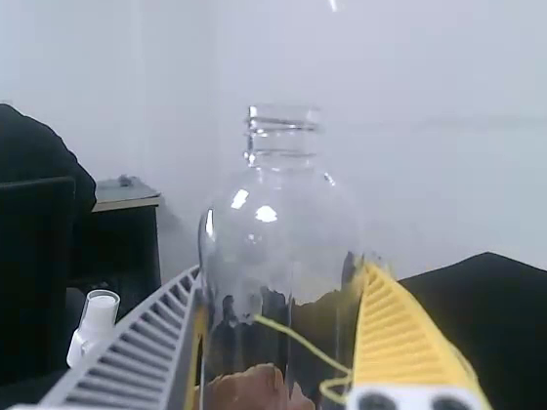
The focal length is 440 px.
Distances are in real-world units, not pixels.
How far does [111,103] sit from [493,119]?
4.543ft

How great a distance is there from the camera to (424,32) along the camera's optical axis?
749 mm

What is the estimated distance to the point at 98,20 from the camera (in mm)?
1596

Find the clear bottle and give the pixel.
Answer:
[280, 277]

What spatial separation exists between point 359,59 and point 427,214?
335 millimetres

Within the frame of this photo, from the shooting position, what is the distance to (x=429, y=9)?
0.736m

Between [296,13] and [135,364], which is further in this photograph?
[296,13]

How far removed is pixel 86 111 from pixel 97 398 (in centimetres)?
175.0

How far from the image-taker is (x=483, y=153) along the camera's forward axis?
2.276 feet

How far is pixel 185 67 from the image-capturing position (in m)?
1.485

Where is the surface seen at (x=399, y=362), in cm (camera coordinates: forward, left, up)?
(9.1, -2.5, -3.2)

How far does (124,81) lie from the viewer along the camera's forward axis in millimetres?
1642

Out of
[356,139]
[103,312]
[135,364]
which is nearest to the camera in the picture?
[135,364]

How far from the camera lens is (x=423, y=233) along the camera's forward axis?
2.664 ft

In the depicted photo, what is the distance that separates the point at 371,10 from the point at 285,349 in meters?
0.852

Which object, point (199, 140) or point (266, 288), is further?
point (199, 140)

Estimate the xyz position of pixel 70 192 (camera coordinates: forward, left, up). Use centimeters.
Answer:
(59.2, 26.9, 1.6)

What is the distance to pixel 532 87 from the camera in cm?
61.9
